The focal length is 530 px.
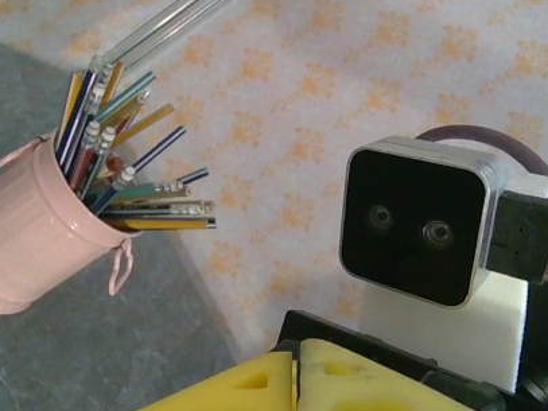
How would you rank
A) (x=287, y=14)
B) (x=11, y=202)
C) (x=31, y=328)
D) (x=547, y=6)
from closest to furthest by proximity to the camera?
(x=11, y=202), (x=31, y=328), (x=547, y=6), (x=287, y=14)

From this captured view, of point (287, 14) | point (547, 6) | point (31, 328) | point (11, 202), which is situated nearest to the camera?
point (11, 202)

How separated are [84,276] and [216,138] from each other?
0.33 meters

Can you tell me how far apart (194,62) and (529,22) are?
471 millimetres

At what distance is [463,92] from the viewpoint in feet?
2.24

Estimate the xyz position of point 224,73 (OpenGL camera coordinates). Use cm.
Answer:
(-7.3, 19.5, -77.5)

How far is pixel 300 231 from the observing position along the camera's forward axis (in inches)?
28.83

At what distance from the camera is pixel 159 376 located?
0.52 m

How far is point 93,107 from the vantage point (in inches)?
13.06

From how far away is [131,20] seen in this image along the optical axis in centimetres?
75.7

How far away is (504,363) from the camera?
16.1 cm

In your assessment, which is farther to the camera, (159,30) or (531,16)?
(159,30)

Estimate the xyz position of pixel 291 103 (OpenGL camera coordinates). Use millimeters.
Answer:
(25, 145, -746)

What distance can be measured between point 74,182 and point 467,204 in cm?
27.1

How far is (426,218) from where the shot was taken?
0.15 metres

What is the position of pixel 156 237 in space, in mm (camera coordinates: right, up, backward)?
(-149, -41, -689)

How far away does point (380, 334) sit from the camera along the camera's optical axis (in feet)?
0.60

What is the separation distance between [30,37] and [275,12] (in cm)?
33.0

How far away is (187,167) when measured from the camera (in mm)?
784

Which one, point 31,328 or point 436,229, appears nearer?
point 436,229

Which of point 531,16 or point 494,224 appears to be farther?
point 531,16

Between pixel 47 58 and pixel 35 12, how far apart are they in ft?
0.25

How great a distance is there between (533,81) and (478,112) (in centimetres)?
7.9
